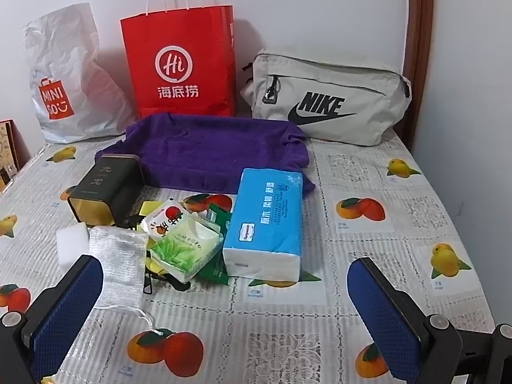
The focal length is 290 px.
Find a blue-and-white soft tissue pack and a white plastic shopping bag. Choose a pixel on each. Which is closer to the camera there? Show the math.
Blue-and-white soft tissue pack: at (262, 242), depth: about 31.3 cm
White plastic shopping bag: at (77, 101), depth: about 56.2 cm
Depths: 31.3 < 56.2
Answer: blue-and-white soft tissue pack
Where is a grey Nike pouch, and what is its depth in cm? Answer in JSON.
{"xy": [350, 98], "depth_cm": 54.2}
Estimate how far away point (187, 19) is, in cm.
52.5
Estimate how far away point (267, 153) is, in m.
0.54
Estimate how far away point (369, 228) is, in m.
0.39
